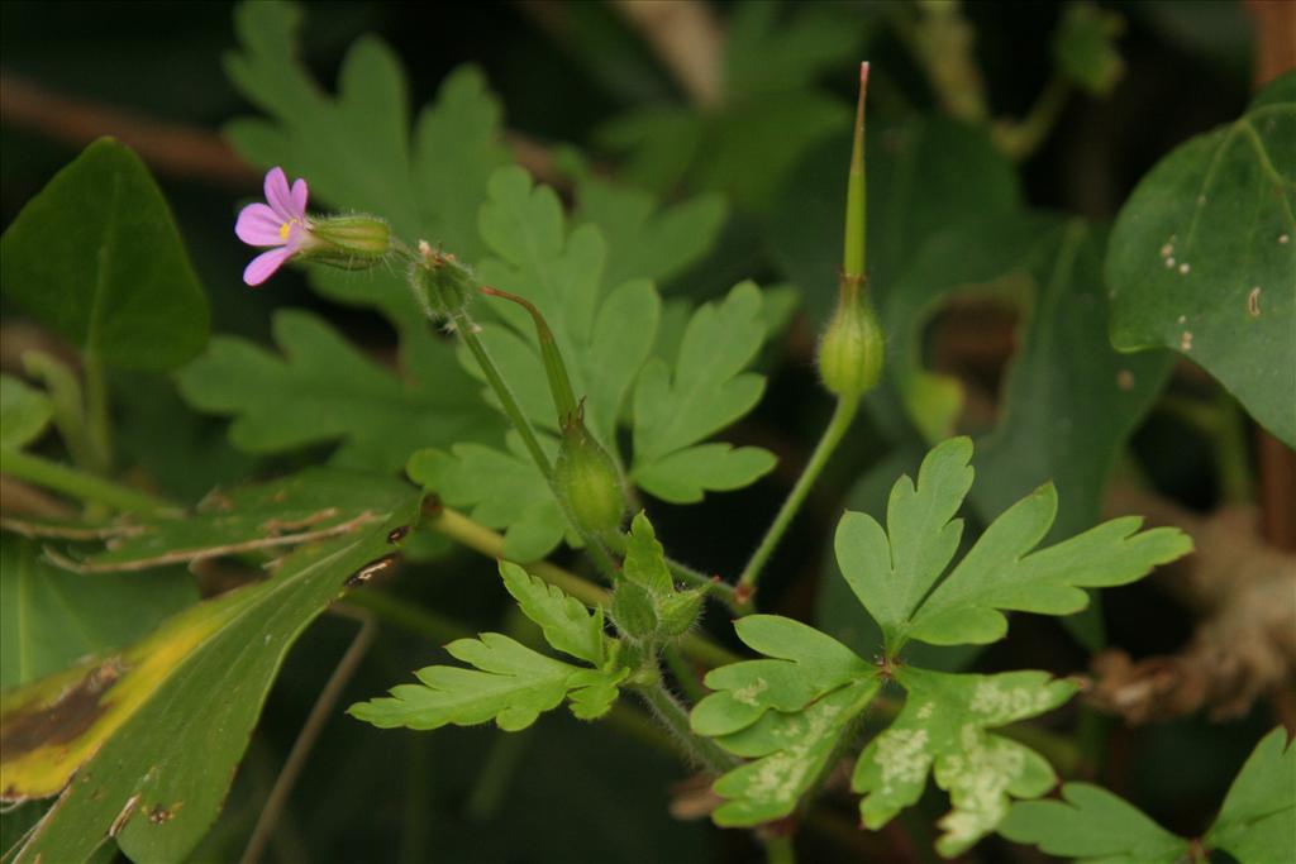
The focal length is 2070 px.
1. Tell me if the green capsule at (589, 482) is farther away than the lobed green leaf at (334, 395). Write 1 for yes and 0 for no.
0
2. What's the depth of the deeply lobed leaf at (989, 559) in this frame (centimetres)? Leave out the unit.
11.5
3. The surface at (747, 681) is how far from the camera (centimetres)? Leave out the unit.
11.2
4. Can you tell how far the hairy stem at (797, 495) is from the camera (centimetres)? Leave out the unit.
12.6
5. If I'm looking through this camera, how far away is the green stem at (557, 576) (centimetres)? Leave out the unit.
13.2
